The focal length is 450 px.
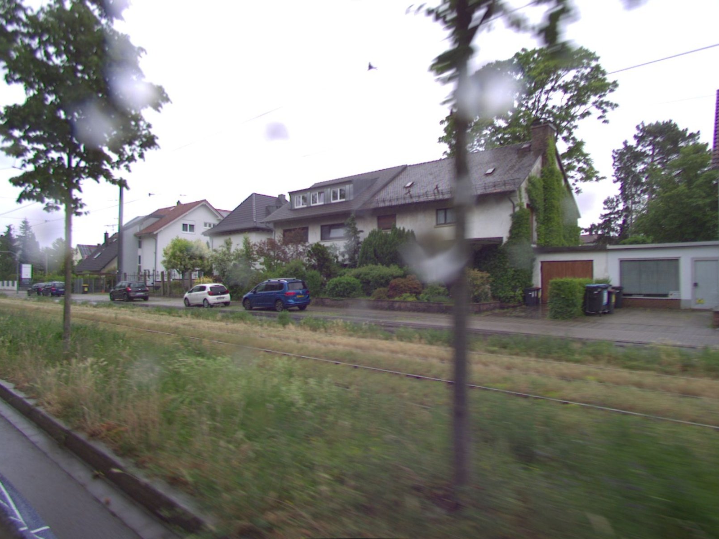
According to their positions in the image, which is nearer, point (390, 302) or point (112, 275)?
point (390, 302)

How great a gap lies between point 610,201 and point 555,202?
34.9m

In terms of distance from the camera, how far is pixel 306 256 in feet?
103

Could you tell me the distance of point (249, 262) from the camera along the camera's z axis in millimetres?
33120

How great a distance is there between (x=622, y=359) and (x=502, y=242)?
16525 millimetres

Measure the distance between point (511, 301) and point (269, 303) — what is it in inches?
513

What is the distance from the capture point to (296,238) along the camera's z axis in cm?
3215

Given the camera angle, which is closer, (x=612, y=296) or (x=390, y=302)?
(x=612, y=296)

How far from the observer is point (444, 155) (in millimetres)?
2680

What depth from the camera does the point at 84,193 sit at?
6993 millimetres

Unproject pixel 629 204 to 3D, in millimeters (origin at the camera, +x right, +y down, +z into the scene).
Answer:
(33648, -7881, 55932)

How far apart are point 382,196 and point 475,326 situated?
16.8 m

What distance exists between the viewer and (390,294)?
2414 cm

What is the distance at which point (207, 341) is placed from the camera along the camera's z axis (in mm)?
12358

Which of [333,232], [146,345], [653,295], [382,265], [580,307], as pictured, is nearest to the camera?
[146,345]

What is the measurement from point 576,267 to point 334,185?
17848 millimetres

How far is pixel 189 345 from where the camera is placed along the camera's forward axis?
11.0 m

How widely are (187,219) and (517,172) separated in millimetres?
41494

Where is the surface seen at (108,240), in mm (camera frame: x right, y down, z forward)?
(-38322, -4210, 68335)

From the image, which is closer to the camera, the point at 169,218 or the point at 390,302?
the point at 390,302

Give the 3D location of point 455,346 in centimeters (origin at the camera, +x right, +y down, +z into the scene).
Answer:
(235, 184, 1102)

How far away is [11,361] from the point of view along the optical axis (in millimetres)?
7315

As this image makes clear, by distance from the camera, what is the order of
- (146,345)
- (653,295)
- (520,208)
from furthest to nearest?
(520,208), (653,295), (146,345)
